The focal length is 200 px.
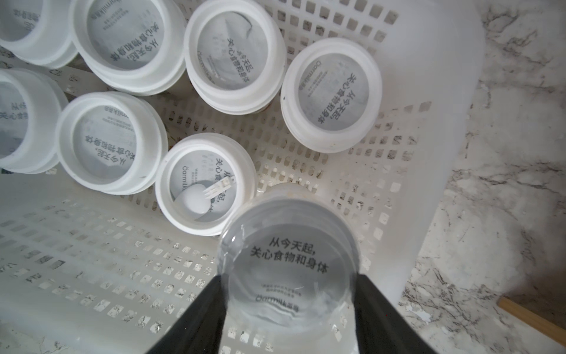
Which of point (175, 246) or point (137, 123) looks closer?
point (137, 123)

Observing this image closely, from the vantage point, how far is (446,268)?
22.6cm

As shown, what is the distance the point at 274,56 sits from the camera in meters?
0.127

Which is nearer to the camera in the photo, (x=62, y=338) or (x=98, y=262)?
(x=62, y=338)

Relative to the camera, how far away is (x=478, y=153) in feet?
0.713

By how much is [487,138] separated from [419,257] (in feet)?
0.468

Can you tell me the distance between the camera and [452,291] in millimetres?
228

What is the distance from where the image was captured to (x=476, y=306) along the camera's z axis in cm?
22.8

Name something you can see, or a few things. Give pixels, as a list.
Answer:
- eighth cup (287, 264)

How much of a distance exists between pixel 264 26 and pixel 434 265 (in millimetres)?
279

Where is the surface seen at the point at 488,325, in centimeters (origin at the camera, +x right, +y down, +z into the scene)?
(23.6, 16.2, 22.9)

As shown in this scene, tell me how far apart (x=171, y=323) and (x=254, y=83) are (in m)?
0.170

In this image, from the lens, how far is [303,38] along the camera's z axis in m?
0.161

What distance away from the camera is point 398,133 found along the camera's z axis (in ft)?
0.469

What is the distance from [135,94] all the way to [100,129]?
0.110 feet

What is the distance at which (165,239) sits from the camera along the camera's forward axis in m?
0.212

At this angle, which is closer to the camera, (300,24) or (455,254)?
(300,24)

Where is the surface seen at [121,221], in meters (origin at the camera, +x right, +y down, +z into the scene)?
(-0.175, 0.046, 0.212)
